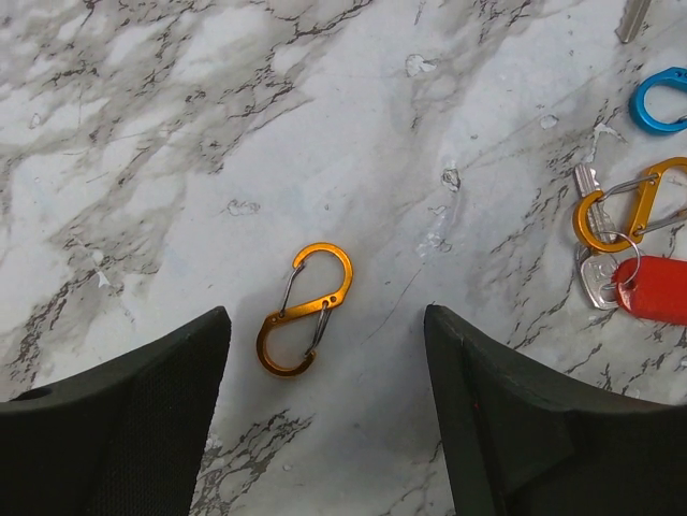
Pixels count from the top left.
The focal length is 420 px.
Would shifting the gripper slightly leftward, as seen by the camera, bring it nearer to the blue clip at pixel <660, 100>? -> no
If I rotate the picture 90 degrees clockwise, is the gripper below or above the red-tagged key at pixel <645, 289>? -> above
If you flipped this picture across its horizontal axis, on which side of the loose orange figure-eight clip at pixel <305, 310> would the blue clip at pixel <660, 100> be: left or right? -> right
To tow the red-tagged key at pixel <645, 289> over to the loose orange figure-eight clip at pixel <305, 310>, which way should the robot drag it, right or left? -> left
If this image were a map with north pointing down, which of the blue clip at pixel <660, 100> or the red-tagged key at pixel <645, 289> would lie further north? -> the red-tagged key
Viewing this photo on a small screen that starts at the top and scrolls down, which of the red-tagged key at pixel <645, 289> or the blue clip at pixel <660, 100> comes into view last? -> the red-tagged key
